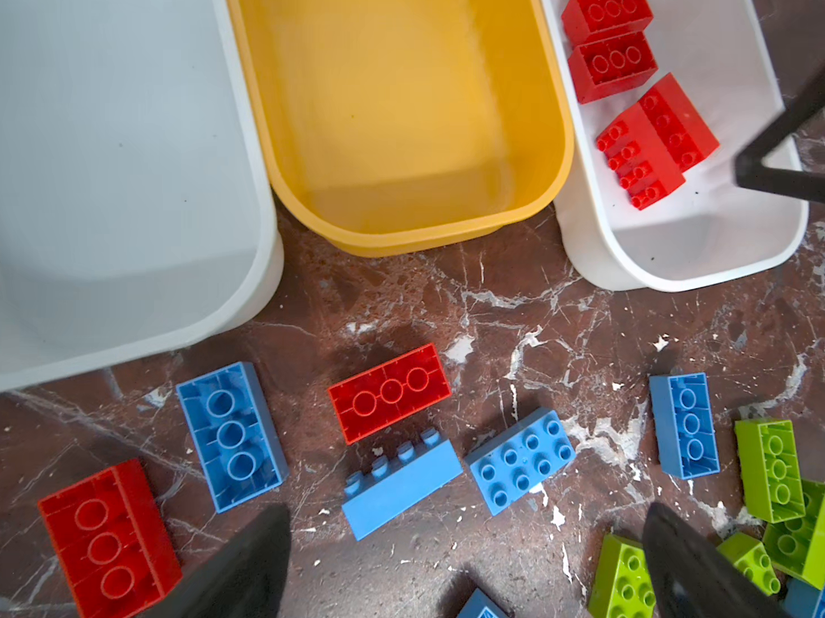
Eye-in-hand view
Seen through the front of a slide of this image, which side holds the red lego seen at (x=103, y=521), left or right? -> left
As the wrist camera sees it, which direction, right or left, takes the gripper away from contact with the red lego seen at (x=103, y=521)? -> right
